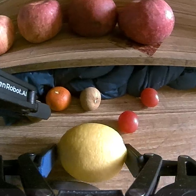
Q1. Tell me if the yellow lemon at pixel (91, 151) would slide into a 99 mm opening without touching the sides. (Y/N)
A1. Y.

